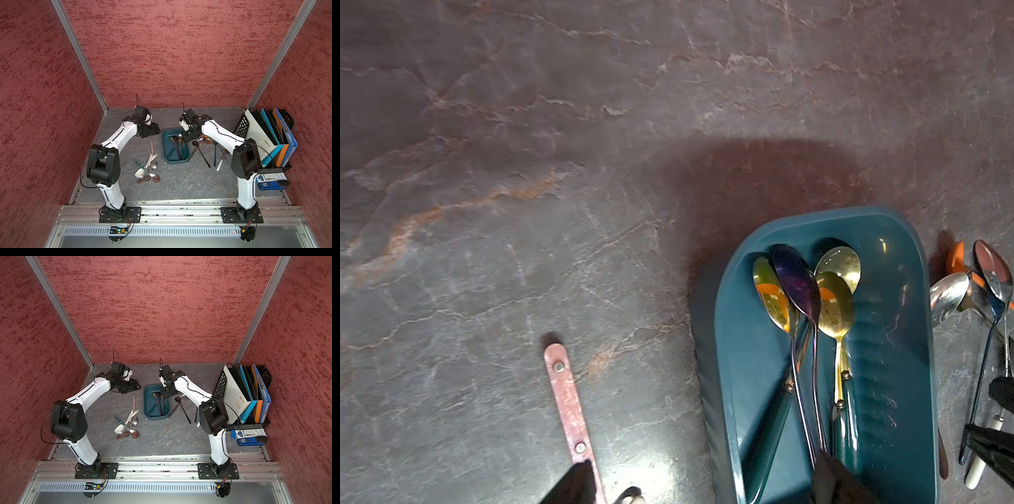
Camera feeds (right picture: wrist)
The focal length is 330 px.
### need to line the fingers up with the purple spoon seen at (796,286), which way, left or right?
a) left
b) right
b

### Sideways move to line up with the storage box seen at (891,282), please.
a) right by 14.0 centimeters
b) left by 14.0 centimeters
a

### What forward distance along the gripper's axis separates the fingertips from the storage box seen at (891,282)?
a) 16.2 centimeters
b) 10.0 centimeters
a

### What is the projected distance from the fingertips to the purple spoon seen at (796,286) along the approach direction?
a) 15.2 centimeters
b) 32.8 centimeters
a

